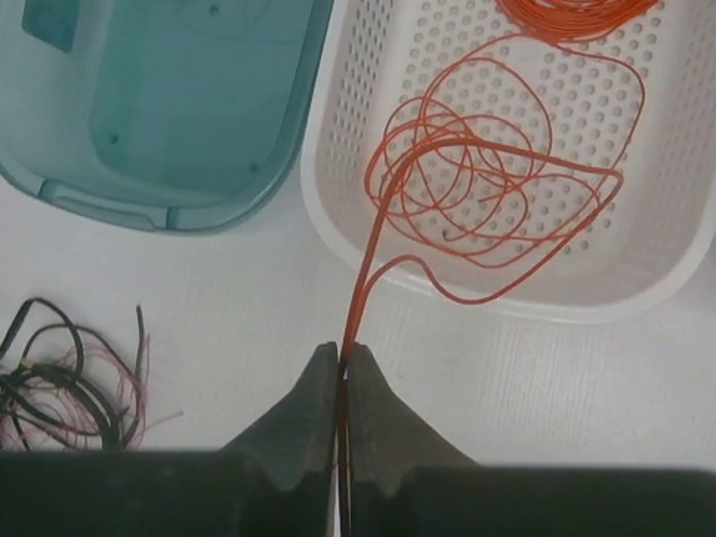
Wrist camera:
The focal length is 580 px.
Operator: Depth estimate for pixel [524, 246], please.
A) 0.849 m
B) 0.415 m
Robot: B
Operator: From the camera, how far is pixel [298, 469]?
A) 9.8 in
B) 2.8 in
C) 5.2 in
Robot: B
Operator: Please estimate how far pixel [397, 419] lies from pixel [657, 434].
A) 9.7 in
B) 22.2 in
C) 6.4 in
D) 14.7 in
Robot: D
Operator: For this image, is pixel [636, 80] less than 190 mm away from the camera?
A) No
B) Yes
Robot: A
